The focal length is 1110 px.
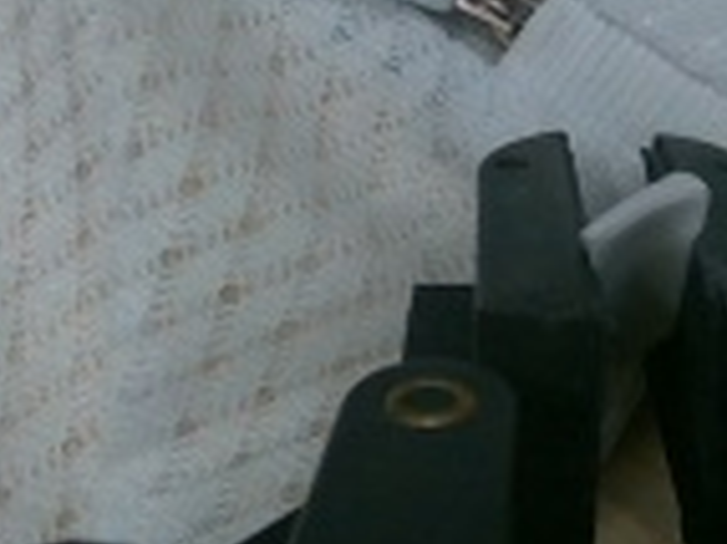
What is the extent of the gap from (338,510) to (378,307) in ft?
0.166

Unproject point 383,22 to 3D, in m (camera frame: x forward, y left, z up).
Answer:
(0.118, -0.002, 0.027)

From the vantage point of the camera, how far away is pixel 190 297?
11.7 centimetres

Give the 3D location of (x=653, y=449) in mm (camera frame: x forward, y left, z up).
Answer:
(94, -25, -15)

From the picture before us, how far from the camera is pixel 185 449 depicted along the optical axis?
11.5 centimetres

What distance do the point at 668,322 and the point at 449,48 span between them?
0.044 m

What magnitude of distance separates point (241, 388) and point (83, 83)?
0.119ft

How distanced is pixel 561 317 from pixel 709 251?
0.046ft

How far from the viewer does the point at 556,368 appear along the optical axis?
7.4 centimetres

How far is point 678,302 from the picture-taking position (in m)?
0.085

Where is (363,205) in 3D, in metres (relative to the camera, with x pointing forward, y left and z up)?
(0.116, 0.000, 0.007)

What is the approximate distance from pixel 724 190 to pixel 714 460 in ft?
0.074

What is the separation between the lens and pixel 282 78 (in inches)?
4.63

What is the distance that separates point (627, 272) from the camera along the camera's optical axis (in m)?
0.085

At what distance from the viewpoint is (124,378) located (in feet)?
0.383

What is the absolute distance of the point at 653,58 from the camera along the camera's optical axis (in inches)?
4.55

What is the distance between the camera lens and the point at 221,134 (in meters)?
0.118
